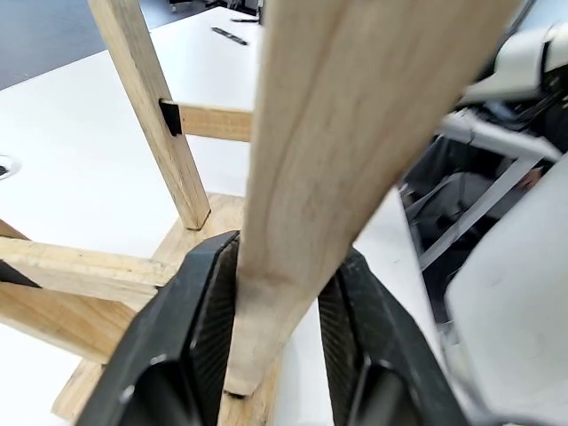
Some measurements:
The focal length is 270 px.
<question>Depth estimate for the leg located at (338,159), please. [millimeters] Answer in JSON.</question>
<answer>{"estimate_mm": 47}</answer>
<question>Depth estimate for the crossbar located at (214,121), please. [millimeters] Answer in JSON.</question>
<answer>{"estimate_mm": 199}</answer>
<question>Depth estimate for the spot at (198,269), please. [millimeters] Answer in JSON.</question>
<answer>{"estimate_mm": 65}</answer>
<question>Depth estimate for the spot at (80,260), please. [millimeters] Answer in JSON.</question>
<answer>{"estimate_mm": 98}</answer>
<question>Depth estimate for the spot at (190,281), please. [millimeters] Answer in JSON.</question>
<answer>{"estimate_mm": 62}</answer>
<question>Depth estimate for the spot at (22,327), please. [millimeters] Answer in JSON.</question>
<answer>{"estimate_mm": 120}</answer>
